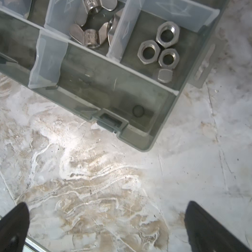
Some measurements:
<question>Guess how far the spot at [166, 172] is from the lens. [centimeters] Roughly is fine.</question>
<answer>23</answer>
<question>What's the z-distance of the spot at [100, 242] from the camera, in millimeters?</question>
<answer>267</answer>
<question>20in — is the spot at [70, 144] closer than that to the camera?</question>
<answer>yep</answer>
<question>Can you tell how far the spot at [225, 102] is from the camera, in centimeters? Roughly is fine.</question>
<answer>20</answer>
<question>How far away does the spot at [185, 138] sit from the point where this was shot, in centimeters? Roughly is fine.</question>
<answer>21</answer>
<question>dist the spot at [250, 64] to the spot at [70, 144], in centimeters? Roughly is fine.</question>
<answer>24</answer>
